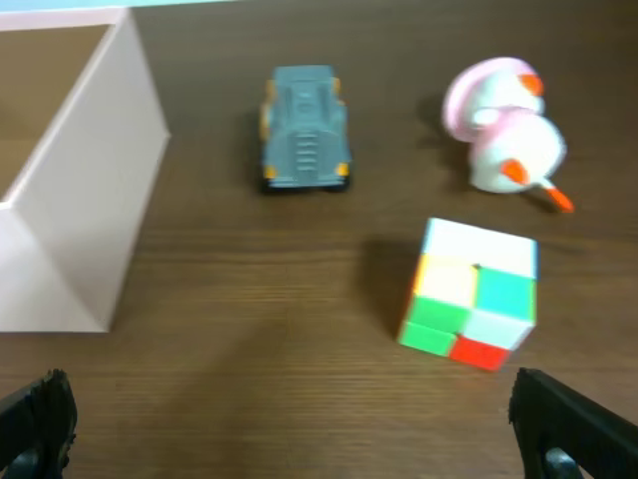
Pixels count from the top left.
Shifting the grey toy which way, right or left in the camera view, would widen the horizontal gap between it and the colour cube at (467, 323)?

left

Trimming the picture from its left side, which would disappear sooner: the colour cube at (467, 323) or the grey toy?

the grey toy

Is the pixel column number of the square white cardboard container at (7, 261) lower than that of the image's centre column?

yes

